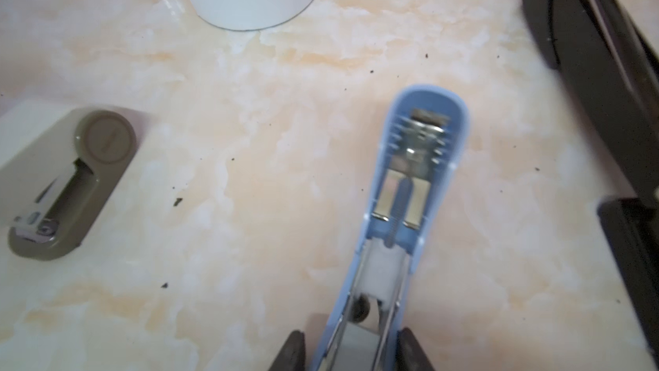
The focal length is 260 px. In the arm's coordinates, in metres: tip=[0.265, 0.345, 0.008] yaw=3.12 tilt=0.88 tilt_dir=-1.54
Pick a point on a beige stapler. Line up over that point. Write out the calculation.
Beige stapler: at (57, 180)
Where the gripper would land: (346, 345)
Offset right in the image ≈ -0.121 m
Offset up in the image ≈ 0.060 m
Image right, in the arm's axes = (cos(yaw), sin(yaw)) = (cos(3.12), sin(3.12)) = (-1.000, 0.022)
Image up, in the arm's axes = (-sin(yaw), cos(yaw)) = (-0.022, -1.000)
Move = offset right × image right + offset up × image up = -0.121 × (-1.000, 0.022) + 0.060 × (-0.022, -1.000) = (0.120, -0.063) m
New position = tip + move = (0.265, 0.345) + (0.120, -0.063) = (0.385, 0.282) m
Length of the move = √(0.120² + (-0.063)²) = 0.136 m
Already lined up (within 0.02 m)? 0.136 ≥ 0.02, so no
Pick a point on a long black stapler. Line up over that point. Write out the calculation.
Long black stapler: at (610, 82)
Where the gripper would land: (346, 345)
Offset right in the image ≈ 0.116 m
Offset up in the image ≈ 0.094 m
Image right, in the arm's axes = (cos(yaw), sin(yaw)) = (cos(3.12), sin(3.12)) = (-1.000, 0.022)
Image up, in the arm's axes = (-sin(yaw), cos(yaw)) = (-0.022, -1.000)
Move = offset right × image right + offset up × image up = 0.116 × (-1.000, 0.022) + 0.094 × (-0.022, -1.000) = (-0.118, -0.091) m
New position = tip + move = (0.265, 0.345) + (-0.118, -0.091) = (0.147, 0.254) m
Length of the move = √((-0.118)² + (-0.091)²) = 0.149 m
Already lined up (within 0.02 m)? 0.149 ≥ 0.02, so no
